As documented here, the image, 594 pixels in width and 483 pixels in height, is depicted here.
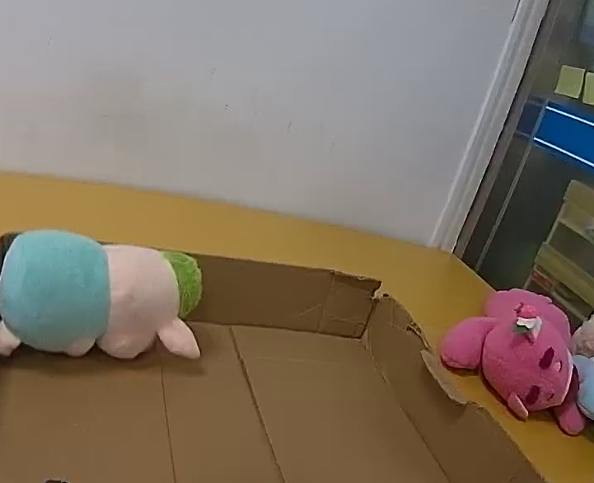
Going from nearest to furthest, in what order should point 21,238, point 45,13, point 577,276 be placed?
point 21,238, point 45,13, point 577,276

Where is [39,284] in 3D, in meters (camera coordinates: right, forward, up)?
(-0.200, 0.356, -0.027)

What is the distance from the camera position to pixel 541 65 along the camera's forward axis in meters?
1.006

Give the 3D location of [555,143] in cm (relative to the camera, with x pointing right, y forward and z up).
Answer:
(56.0, 99.0, 23.5)

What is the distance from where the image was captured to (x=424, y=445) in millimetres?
452

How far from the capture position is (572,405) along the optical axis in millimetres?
566

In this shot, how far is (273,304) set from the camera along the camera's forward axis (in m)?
0.560

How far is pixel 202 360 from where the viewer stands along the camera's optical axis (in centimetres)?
47.6

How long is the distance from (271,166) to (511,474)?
73.6 cm

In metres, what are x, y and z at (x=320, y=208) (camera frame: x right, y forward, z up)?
(0.049, 1.035, 0.069)

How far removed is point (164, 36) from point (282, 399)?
0.664m

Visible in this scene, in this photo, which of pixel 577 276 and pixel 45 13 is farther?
pixel 577 276

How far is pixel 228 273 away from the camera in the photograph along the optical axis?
53.2 centimetres

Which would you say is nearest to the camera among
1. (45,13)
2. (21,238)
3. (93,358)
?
(21,238)

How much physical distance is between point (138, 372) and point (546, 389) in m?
0.469

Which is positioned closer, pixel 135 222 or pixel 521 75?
pixel 135 222

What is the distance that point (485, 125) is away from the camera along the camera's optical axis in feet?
3.460

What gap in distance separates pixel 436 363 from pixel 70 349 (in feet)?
1.118

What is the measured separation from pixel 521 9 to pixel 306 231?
69.9 centimetres

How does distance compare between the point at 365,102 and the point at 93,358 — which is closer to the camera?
the point at 93,358

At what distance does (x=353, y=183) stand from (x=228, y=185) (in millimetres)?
258

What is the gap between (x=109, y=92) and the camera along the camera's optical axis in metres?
0.827

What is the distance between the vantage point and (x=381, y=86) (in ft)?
3.164
